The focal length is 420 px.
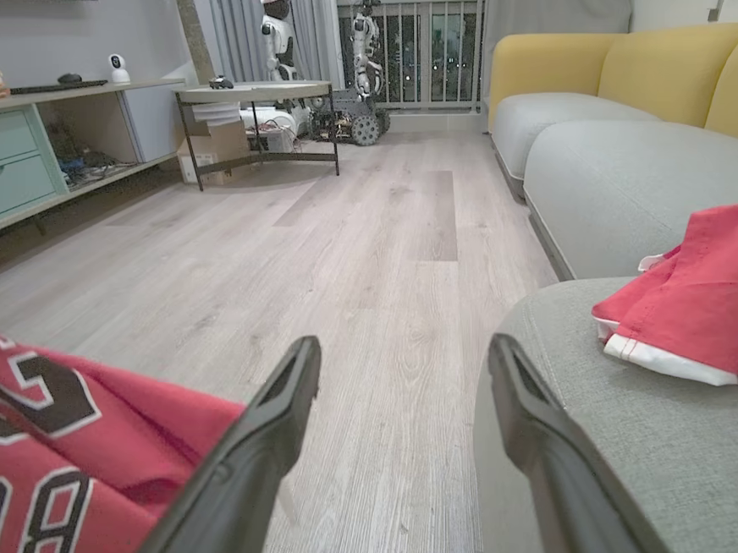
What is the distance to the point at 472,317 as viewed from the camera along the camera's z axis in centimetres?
106.8

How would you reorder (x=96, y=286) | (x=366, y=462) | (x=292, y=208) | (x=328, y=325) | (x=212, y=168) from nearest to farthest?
(x=366, y=462) < (x=328, y=325) < (x=96, y=286) < (x=292, y=208) < (x=212, y=168)

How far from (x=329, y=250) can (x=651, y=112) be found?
61.65 inches

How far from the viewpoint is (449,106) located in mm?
3865

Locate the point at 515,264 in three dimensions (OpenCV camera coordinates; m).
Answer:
(0.470, -0.037, 1.321)

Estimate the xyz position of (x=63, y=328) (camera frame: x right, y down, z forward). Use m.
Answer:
(-0.805, 0.138, 1.165)

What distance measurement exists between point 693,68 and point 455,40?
8.359 ft

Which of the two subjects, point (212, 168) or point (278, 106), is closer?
point (212, 168)

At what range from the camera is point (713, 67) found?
4.628 ft

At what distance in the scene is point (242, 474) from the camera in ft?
0.269

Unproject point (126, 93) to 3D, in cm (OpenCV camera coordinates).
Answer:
(-109.5, -83.0, 199.0)

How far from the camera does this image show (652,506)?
24.0cm

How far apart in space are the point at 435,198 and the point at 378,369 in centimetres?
124.9

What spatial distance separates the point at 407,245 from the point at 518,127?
0.817m

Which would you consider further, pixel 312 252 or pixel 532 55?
pixel 532 55

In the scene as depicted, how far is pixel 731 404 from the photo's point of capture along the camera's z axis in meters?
0.277

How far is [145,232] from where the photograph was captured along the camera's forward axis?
70.53 inches

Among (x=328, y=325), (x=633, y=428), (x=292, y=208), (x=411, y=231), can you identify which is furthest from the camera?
(x=292, y=208)

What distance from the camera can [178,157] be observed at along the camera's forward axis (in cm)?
236.5

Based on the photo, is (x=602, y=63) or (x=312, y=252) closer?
(x=312, y=252)

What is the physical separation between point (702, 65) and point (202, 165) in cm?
227.6

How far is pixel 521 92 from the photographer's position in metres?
2.663

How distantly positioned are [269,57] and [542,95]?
2.049 metres
